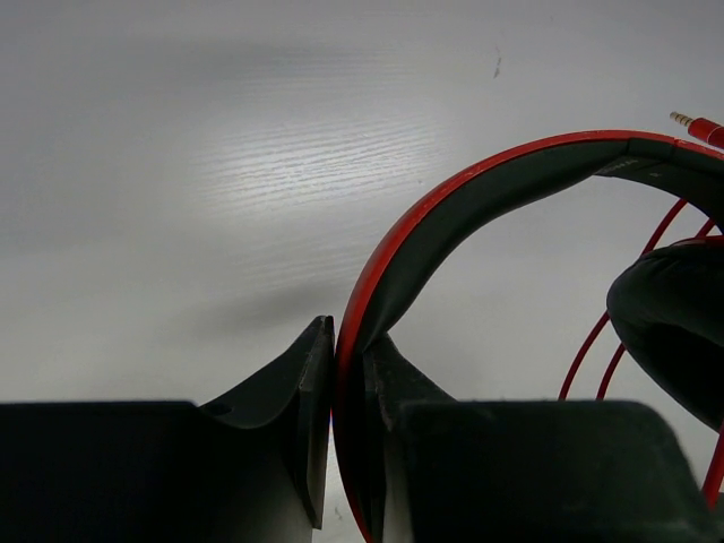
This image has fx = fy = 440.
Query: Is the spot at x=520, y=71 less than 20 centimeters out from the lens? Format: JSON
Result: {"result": false}
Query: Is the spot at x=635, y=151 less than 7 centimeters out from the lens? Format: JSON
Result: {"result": false}
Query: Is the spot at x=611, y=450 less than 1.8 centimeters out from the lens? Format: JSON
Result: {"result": false}
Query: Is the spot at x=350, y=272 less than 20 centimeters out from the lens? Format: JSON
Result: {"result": false}
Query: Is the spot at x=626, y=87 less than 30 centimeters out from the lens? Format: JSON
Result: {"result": false}
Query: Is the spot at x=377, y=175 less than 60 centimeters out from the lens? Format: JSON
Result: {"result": true}
